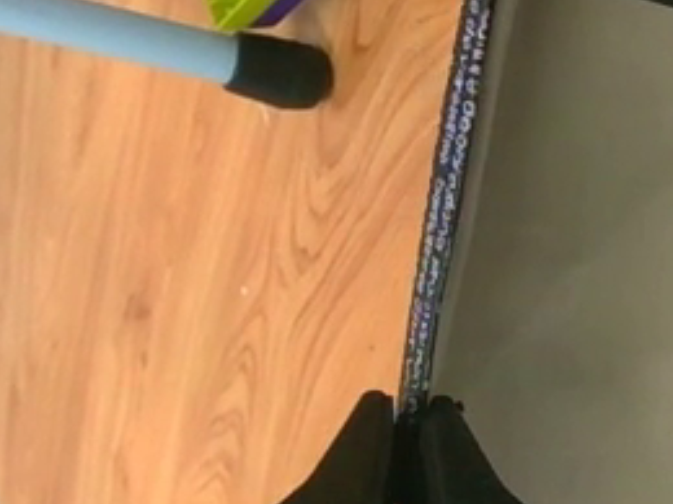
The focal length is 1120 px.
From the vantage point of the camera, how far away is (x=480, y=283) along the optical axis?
0.461ft

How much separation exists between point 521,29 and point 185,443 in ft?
1.118

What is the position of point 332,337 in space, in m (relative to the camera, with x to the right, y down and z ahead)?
(-0.001, 0.026, 0.339)

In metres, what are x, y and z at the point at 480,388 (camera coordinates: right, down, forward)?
(0.019, 0.018, 0.146)

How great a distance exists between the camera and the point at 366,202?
313mm

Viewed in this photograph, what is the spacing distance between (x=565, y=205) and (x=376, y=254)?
169 mm

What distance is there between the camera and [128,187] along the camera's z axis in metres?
0.455

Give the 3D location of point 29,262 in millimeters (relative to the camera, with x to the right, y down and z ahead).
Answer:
(-154, 6, 575)

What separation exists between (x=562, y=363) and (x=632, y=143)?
0.102 feet

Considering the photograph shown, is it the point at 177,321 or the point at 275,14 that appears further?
the point at 177,321

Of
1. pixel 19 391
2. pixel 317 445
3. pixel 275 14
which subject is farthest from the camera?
pixel 19 391

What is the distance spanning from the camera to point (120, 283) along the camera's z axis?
1.569ft

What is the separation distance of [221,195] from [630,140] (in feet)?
0.832

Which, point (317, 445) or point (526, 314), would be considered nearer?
point (526, 314)

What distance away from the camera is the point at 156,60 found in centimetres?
30.2

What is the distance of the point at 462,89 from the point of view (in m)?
0.131

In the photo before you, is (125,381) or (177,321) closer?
(177,321)

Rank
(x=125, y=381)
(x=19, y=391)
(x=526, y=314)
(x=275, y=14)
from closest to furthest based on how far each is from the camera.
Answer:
(x=526, y=314) → (x=275, y=14) → (x=125, y=381) → (x=19, y=391)

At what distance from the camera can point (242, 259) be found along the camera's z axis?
15.05 inches

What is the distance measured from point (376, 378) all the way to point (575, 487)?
6.56 inches

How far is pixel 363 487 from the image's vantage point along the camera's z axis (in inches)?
4.18

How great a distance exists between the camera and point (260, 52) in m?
0.307

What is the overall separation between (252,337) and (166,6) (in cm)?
12.0
